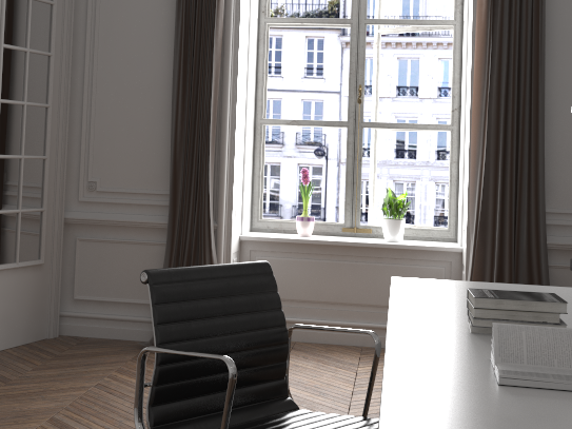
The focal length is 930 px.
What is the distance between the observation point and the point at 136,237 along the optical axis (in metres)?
6.15

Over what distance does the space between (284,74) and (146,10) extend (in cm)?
352

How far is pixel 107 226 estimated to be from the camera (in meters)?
6.18

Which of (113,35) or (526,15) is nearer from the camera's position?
(526,15)

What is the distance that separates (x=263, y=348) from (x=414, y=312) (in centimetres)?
61

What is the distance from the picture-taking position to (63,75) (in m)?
6.00

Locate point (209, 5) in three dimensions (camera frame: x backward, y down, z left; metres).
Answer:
(-5.93, -1.35, 0.50)

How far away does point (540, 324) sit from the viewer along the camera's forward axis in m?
2.71

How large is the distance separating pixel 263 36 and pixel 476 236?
6.97 feet

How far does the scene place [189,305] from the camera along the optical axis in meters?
2.52

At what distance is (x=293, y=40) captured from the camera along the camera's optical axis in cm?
944

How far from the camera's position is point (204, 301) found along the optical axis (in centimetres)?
257

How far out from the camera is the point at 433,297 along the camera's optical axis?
3435 millimetres

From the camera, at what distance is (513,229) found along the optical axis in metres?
5.68

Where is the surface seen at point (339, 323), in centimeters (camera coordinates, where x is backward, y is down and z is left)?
(-635, 71, -35)

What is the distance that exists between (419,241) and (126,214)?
200 cm

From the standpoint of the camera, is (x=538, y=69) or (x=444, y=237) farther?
(x=444, y=237)

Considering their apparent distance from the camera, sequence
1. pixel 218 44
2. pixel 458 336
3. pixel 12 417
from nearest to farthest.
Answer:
pixel 458 336 → pixel 12 417 → pixel 218 44

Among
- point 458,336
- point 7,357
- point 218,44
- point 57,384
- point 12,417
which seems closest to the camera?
point 458,336

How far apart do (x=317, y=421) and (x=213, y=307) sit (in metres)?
0.41

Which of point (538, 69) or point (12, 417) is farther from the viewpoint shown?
point (538, 69)

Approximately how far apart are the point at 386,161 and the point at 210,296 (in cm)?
702

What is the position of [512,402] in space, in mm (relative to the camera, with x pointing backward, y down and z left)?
(-1990, 380, -462)
